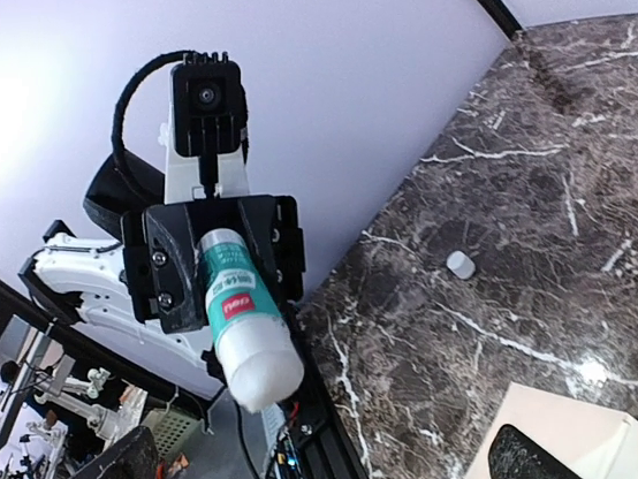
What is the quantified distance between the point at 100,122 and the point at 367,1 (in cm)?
49.6

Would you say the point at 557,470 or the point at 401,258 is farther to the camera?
the point at 401,258

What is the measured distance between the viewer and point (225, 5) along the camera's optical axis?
551 mm

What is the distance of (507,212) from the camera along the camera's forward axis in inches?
16.60

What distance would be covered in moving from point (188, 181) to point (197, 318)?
0.309ft

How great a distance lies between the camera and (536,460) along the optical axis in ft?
0.227

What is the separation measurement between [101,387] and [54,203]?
2.538ft

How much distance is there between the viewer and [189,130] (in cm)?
19.0

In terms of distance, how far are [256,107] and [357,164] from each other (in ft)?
0.651

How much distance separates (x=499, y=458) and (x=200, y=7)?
2.205 feet

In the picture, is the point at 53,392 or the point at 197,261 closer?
the point at 197,261

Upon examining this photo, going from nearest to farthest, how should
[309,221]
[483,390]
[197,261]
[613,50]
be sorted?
[197,261], [483,390], [613,50], [309,221]

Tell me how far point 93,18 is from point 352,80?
1.479 feet

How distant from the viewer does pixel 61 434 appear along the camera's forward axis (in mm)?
2501

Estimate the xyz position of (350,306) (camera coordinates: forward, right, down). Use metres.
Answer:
(0.568, 0.046, 0.098)

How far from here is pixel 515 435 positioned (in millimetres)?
80

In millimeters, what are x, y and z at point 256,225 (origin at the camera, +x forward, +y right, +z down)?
(177, -28, -7)

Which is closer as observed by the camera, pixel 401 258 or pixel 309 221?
pixel 401 258

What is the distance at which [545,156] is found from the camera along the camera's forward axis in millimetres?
416

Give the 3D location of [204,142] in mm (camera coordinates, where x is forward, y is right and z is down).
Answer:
(195, -59, -51)

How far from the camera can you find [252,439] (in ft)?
1.811

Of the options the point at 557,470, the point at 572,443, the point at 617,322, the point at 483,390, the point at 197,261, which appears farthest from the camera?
the point at 483,390

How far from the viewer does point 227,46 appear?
57.3 cm
